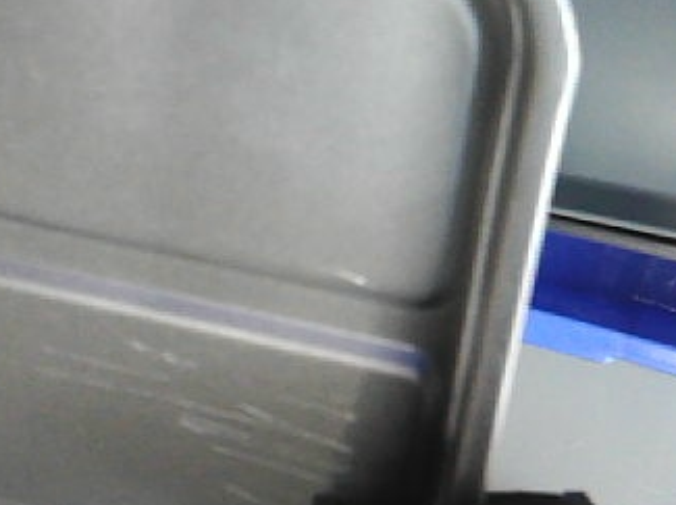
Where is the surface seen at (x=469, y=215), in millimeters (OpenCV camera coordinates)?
(15, -4, 116)

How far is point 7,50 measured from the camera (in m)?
0.13

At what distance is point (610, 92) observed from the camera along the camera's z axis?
0.27 metres

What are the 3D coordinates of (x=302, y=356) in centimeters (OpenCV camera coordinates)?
(-0.4, 1.2, 12.4)

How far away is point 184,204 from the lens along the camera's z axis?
0.12 metres

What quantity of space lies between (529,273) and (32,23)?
6.4 centimetres

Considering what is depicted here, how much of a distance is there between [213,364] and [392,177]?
0.03m

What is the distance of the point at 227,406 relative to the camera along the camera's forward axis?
0.13m

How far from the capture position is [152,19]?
121 mm

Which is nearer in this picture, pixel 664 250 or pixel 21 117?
pixel 21 117

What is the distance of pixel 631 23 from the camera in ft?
0.86

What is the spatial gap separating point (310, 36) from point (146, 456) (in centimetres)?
5.6

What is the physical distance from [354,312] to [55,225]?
37 millimetres

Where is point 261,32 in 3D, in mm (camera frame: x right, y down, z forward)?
(-8, -25, 118)

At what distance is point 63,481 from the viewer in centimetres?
13.6

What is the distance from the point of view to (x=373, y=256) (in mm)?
120

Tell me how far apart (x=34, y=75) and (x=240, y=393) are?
4.4cm

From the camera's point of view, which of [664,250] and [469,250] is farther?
[664,250]

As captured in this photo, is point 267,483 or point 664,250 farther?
point 664,250

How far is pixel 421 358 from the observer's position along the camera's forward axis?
0.12 metres

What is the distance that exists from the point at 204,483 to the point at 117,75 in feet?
0.17
